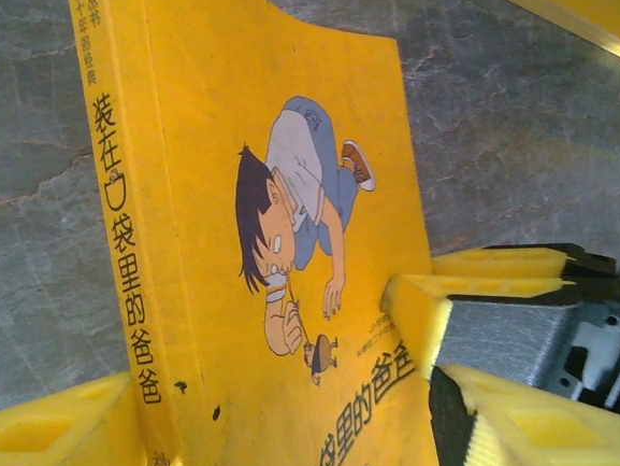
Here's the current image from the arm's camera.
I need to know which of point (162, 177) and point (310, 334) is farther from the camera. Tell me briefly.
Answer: Ranking point (162, 177) and point (310, 334) by depth, the farther comes out as point (310, 334).
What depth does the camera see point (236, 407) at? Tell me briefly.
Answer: Along the camera's viewing axis, point (236, 407) is 0.097 metres out.
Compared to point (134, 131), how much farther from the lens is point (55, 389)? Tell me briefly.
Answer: The additional distance from the camera to point (55, 389), beyond point (134, 131), is 0.046 metres.
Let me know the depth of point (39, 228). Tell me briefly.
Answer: From the lens, point (39, 228) is about 0.124 metres away.
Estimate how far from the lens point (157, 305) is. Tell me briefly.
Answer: Point (157, 305) appears at a camera distance of 0.080 metres.
